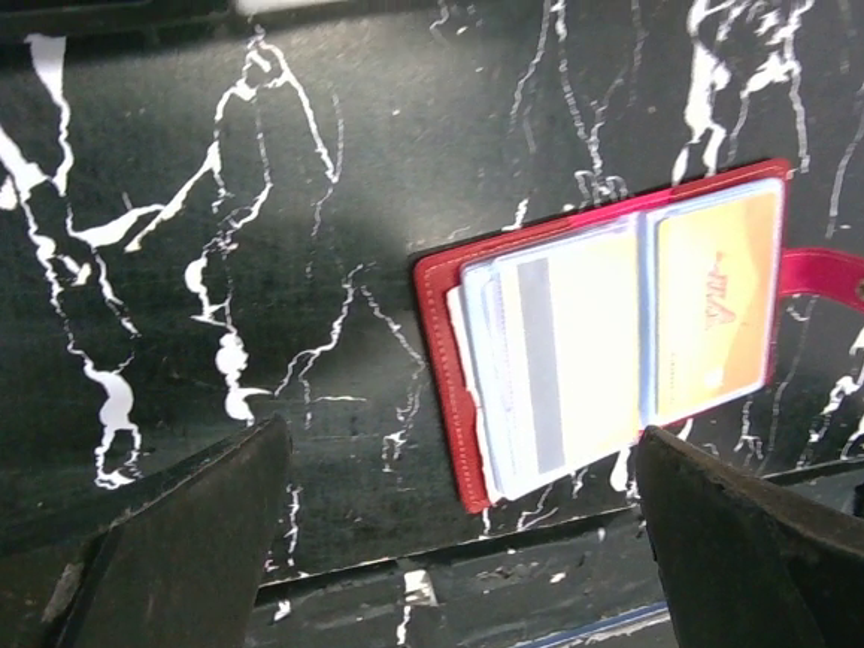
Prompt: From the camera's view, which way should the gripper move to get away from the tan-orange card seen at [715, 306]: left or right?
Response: Left.

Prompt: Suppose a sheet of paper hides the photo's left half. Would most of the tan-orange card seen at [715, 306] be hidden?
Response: No.

